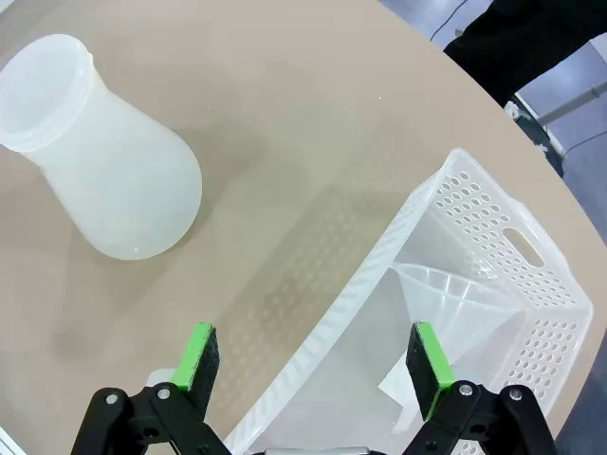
Can you estimate how far the translucent white conical flask at x=105, y=171 is from the spot at pixel x=225, y=352, in meters?
Answer: They're about 0.165 m apart.
If I'm looking through this camera, how far away is the translucent white conical flask at x=105, y=171, in meters?
Answer: Estimated at 0.136 m.
Less than 0.62 m from the camera: is that where the spot at pixel x=484, y=289 is? (yes/no)
Answer: Yes.
Between the spot at pixel x=60, y=302 and the spot at pixel x=101, y=36, how far is it, in meters?
Answer: Around 0.253 m, point to point.
